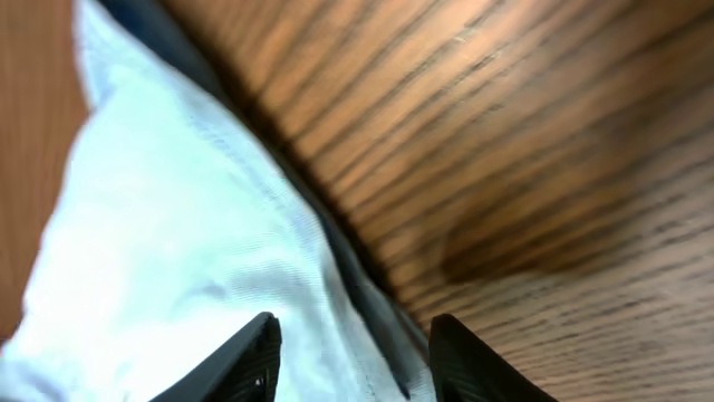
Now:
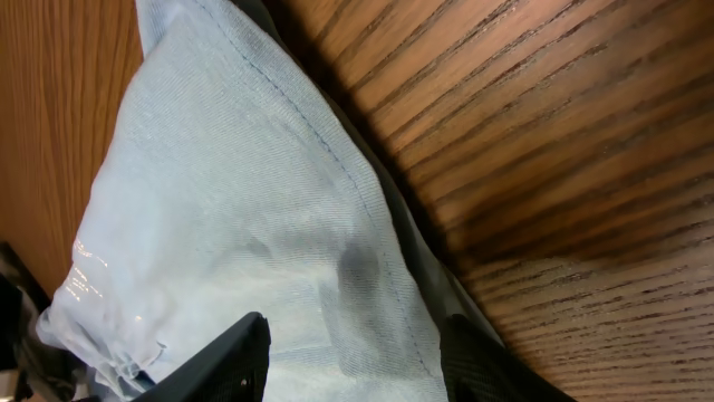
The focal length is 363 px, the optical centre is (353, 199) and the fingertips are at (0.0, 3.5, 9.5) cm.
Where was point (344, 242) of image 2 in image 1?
[295, 283]
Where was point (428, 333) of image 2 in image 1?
[378, 366]
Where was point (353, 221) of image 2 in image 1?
[301, 263]
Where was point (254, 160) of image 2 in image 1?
[206, 209]
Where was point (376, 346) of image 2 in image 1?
[331, 382]
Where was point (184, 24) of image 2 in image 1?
[129, 82]
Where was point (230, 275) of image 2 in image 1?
[190, 317]
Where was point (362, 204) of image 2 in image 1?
[308, 247]
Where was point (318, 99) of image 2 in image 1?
[262, 153]
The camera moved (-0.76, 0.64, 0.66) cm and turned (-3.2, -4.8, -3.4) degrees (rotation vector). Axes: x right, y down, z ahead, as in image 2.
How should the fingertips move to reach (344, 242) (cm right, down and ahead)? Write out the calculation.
In image 1: (295, 283)
Lens distortion: small
Without the rotation = (295, 283) rotated by (3.2, 4.8, 3.4) degrees = (322, 259)
Shift in x = 322 - 344 = -22 px
Pixels from centre = 322 - 353 = -31 px
Depth = (focal length × move right - pixels from centre × move ahead) / shift = (363 × (-0.76) - (-31) × 0.66) / (-22) = (-275.88 - (-20.46)) / (-22) = -255.42 / (-22) = 11.6 cm
Right of the camera = (x - centre x) × depth / focal length = (344 - 353) × 11.6 / 363 = -0.3 cm
Down from the camera = (y - centre y) × depth / focal length = (242 - 199) × 11.6 / 363 = 1.4 cm
From the fingertips = (right, down, depth) - fingertips = (-0.3, 1.4, 11.6) - (0.0, 3.5, 9.5) = (-0.3, -2.1, 2.1) cm
Between the fingers? no
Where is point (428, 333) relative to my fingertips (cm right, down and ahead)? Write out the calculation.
In image 1: (378, 366)
Lens distortion: small
Without the rotation = (378, 366) rotated by (3.2, 4.8, 3.4) degrees = (399, 345)
Shift in x = 399 - 428 = -29 px
Pixels from centre = 399 - 353 = 46 px
Depth = (focal length × move right - pixels from centre × move ahead) / shift = (363 × (-0.76) - 46 × 0.66) / (-29) = (-275.88 - 30.36) / (-29) = -306.24 / (-29) = 10.6 cm
Right of the camera = (x - centre x) × depth / focal length = (428 - 353) × 10.6 / 363 = 2.2 cm
Down from the camera = (y - centre y) × depth / focal length = (333 - 199) × 10.6 / 363 = 3.9 cm
From the fingertips = (right, down, depth) - fingertips = (2.2, 3.9, 10.6) - (0.0, 3.5, 9.5) = (2.2, 0.4, 1.1) cm
Between the fingers? maybe
